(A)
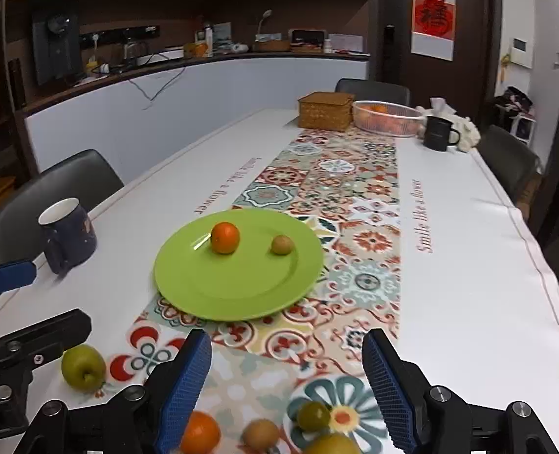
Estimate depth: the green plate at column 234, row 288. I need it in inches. 14.0
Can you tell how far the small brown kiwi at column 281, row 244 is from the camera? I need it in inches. 15.5
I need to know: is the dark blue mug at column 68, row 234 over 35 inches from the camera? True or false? False
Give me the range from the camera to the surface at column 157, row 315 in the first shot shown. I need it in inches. 12.7
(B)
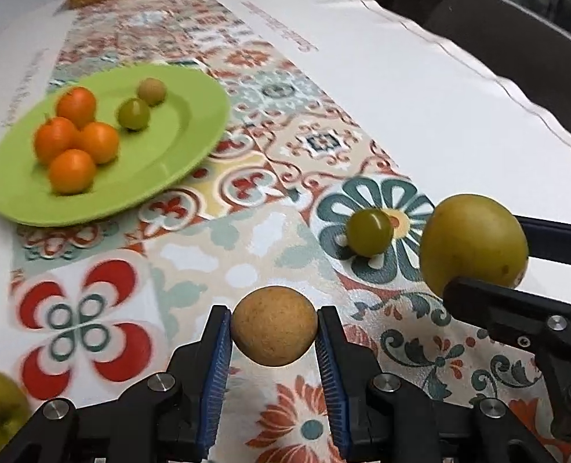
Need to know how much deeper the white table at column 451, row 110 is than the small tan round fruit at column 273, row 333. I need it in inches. 9.0
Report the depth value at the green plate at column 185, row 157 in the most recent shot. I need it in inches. 9.1
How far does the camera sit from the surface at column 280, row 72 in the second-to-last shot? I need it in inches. 74.4
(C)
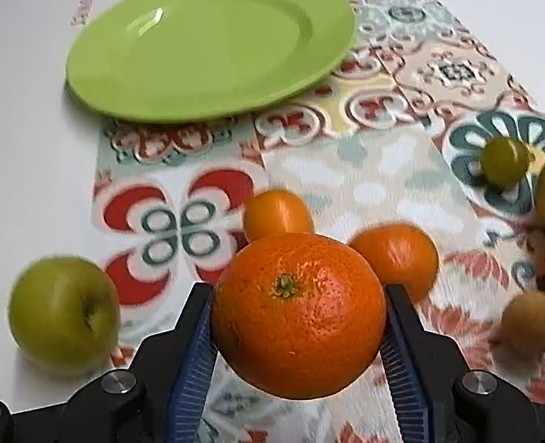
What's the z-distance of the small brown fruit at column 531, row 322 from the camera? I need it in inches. 6.4
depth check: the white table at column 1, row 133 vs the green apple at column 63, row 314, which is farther white table
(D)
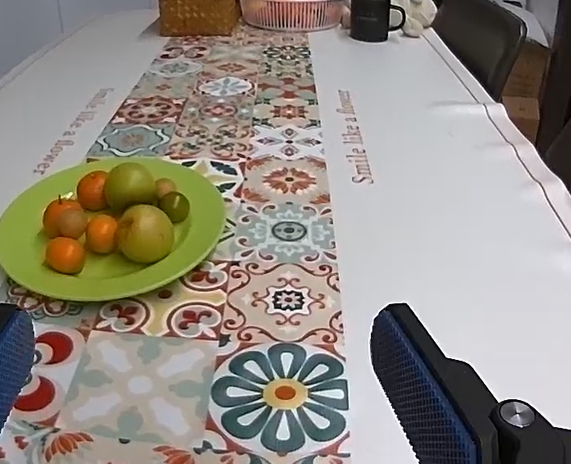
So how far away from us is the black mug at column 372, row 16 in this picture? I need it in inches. 37.9
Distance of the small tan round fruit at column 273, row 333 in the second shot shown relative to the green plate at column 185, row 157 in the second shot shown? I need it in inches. 6.5
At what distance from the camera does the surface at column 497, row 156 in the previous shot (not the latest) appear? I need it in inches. 8.7
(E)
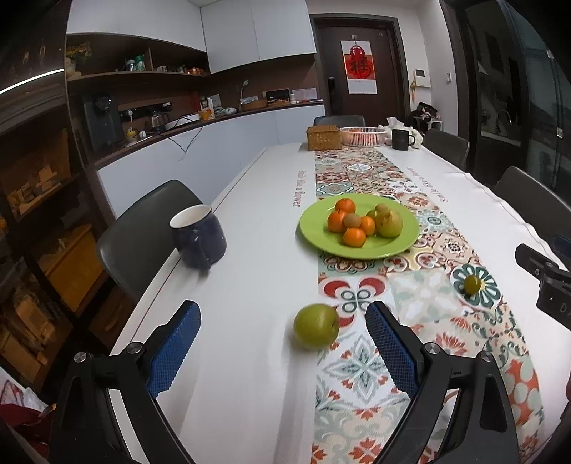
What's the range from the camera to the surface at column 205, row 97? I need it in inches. 76.9
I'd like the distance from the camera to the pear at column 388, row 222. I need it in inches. 12.6
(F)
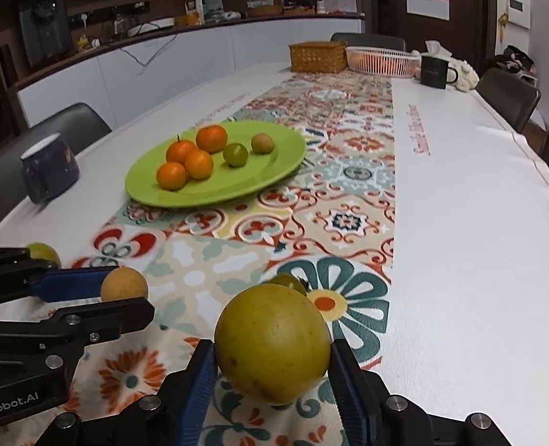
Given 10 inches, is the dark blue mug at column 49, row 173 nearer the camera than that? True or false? False
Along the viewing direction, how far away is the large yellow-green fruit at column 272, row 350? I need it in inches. 3.7
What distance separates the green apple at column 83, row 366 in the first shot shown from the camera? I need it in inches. 8.6
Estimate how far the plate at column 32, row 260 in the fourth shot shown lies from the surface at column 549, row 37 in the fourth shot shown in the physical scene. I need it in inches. 82.6
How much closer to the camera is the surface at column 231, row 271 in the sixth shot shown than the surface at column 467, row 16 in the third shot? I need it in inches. 5.2
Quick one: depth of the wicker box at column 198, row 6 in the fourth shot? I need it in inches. 38.3
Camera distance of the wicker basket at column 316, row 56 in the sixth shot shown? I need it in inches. 33.0
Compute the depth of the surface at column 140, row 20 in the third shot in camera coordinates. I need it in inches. 14.1
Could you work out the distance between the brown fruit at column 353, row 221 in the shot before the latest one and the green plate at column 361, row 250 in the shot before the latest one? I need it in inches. 2.0
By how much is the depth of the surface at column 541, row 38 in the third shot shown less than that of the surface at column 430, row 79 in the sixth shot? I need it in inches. 15.7
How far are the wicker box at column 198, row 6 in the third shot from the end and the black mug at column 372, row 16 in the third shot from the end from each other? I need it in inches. 14.5
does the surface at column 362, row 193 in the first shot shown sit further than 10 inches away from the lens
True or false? True
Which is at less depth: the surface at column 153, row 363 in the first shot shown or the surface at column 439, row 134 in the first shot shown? surface at column 153, row 363 in the first shot shown
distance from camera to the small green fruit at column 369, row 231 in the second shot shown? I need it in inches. 7.6
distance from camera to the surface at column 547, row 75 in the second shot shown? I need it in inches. 14.4
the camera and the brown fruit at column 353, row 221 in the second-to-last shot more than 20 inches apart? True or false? False
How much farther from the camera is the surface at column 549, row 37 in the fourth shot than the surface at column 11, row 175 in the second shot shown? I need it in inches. 62.0
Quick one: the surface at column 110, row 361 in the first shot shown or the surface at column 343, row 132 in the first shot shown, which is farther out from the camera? surface at column 343, row 132 in the first shot shown
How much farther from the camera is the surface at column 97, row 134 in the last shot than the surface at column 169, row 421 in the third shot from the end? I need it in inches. 11.5
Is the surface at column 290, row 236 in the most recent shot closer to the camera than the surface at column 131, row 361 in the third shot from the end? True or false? True
